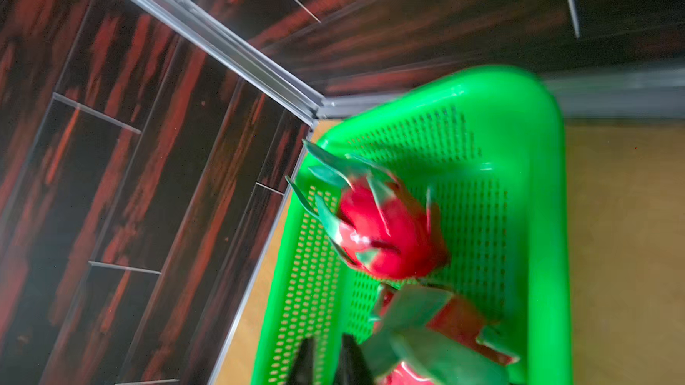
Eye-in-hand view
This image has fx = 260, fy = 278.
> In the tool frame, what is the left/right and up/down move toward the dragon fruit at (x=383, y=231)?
5.4 centimeters right, then 3.5 centimeters down
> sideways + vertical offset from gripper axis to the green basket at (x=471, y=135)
13.5 centimeters right, then 3.4 centimeters up
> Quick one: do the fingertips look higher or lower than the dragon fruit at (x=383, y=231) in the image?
lower
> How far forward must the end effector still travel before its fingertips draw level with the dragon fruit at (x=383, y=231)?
about 13.2 centimeters
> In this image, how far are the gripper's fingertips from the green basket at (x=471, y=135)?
about 22.4 centimeters
